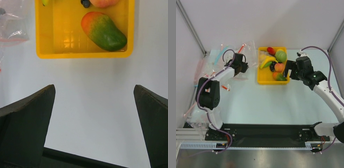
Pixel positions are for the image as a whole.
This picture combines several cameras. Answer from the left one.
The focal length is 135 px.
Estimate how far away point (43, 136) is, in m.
0.120
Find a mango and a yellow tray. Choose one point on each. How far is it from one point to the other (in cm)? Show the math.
Mango: pixel (104, 31), depth ≈ 28.7 cm
Yellow tray: pixel (85, 54), depth ≈ 31.2 cm
Difference in the image plane ≈ 6.0 cm
Depth difference = 31.2 - 28.7 = 2.5 cm
Distance = √(difference in the image plane² + depth difference²) = √(6.0² + 2.5²) = 6.5 cm
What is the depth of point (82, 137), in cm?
41.6
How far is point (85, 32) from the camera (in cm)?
31.2
